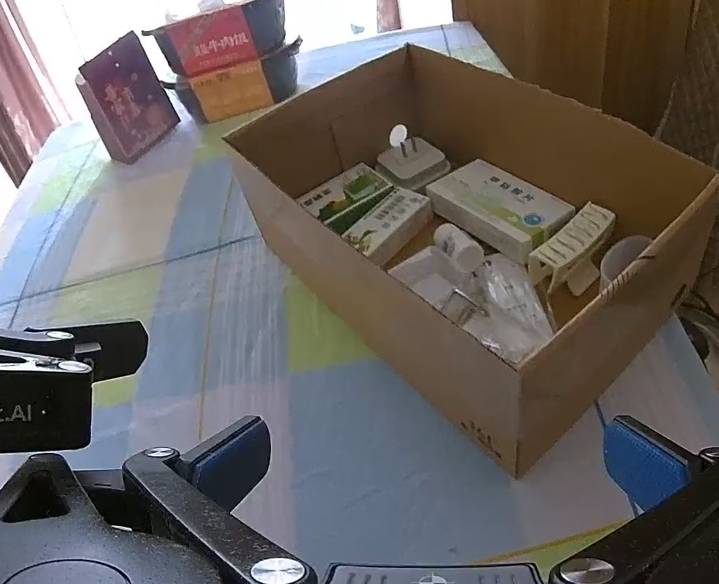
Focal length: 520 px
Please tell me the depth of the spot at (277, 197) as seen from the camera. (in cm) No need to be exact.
38

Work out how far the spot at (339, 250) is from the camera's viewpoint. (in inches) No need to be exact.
13

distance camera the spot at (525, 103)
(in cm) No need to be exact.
40

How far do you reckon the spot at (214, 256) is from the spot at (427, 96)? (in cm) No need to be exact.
27

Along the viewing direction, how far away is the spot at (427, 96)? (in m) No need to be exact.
0.52

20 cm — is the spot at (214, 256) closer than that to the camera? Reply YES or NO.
NO.

